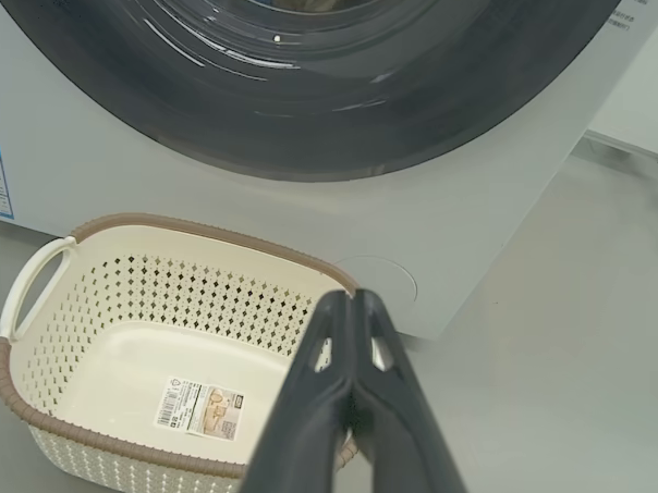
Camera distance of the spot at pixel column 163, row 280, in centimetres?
55.7 centimetres
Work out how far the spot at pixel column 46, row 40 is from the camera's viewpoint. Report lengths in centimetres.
41.1 centimetres
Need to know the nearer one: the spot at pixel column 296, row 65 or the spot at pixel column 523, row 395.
the spot at pixel column 296, row 65
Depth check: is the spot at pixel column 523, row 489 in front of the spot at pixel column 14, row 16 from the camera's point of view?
no
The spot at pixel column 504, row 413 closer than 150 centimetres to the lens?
yes
